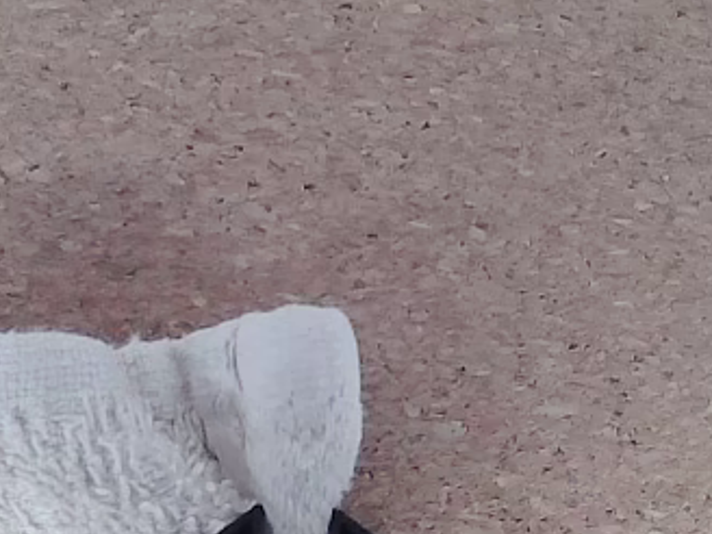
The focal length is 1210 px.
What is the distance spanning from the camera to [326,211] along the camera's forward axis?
129mm

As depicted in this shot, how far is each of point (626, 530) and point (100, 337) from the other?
0.201 feet

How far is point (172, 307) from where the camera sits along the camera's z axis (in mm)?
128

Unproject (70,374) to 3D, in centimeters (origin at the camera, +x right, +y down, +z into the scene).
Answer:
(-3.0, 1.1, 12.4)

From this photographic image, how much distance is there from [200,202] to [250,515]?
34mm

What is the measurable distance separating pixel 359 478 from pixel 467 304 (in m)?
0.022

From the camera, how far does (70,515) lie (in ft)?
0.405

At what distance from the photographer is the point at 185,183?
0.129 meters

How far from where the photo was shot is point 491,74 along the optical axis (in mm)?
132

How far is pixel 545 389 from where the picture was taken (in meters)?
0.128

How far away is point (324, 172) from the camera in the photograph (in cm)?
13.0

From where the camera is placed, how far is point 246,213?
0.129 meters

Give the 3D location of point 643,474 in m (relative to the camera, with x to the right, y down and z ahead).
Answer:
(0.032, 0.022, 0.128)

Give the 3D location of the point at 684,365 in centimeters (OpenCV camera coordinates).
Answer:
(3.7, 1.0, 12.9)

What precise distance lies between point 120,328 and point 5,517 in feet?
0.079

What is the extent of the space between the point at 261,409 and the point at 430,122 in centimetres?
3.6

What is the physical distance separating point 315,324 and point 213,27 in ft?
0.117

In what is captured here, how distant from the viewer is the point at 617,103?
132 millimetres
